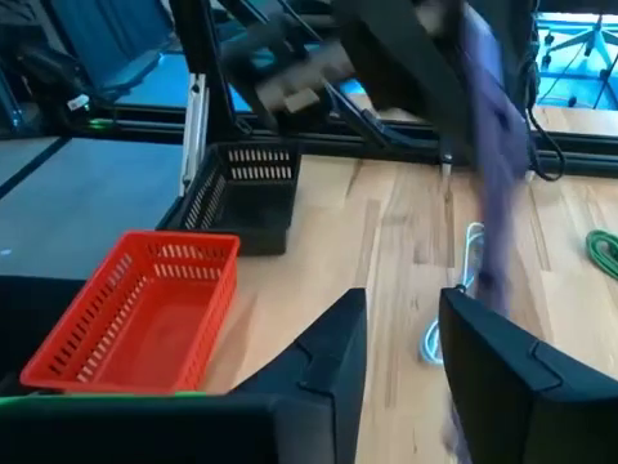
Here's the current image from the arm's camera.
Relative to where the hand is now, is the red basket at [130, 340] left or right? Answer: left
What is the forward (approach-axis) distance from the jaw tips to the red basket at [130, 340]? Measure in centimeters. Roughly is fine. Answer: roughly 22 centimeters
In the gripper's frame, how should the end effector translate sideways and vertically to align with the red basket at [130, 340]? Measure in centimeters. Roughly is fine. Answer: 23 centimeters left and 17 centimeters down
